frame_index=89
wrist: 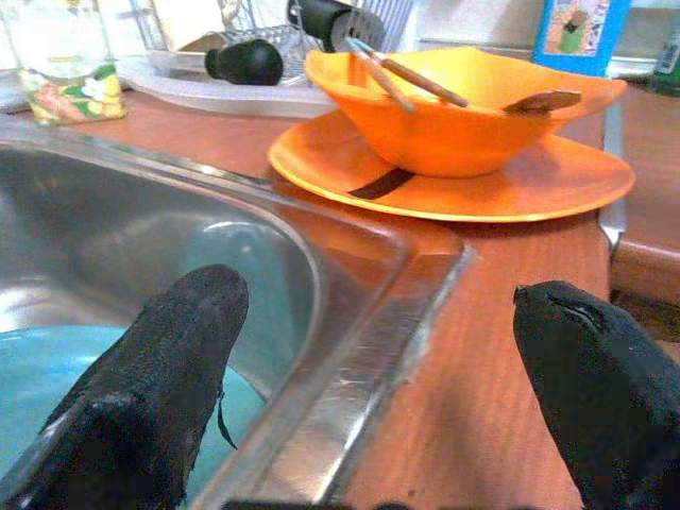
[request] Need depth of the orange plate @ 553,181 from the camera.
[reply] 274 mm
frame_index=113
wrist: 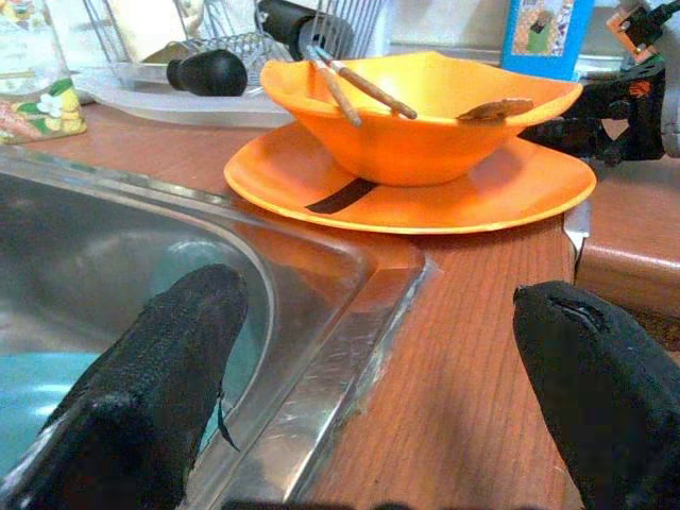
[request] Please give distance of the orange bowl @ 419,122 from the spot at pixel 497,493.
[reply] 148 mm
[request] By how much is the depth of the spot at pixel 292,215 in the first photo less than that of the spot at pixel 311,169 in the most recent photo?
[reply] 50 mm
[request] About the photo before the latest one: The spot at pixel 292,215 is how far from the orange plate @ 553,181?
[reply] 169 mm
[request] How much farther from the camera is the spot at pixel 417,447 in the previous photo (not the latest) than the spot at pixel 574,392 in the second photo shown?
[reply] 50 mm
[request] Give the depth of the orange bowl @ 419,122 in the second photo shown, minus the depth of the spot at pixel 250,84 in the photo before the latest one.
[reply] -212 mm
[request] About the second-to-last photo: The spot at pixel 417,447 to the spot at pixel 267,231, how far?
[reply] 148 mm
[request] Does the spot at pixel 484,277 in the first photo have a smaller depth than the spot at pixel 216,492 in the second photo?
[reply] No
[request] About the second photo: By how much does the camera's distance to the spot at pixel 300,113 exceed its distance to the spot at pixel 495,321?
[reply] 52 mm
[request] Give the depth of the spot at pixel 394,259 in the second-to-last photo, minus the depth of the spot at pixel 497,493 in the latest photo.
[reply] 85 mm
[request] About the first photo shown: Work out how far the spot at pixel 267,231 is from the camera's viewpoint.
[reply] 239 mm
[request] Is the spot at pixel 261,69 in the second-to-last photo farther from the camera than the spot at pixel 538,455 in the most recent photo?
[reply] Yes
